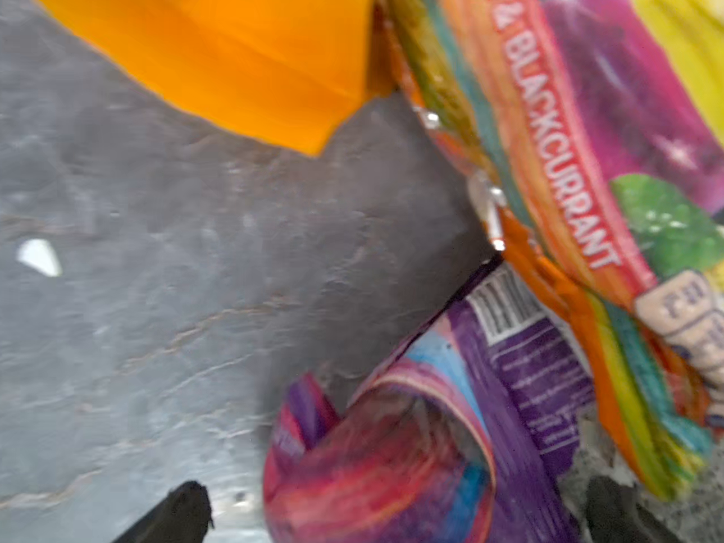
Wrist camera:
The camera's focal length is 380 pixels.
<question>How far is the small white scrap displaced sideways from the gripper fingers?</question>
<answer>10.6 centimeters left, more or less.</answer>
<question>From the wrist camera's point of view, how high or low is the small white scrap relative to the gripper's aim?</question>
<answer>4.3 centimeters up relative to the gripper axis.</answer>
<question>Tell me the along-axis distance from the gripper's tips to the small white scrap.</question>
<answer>Roughly 4.6 centimeters.</answer>
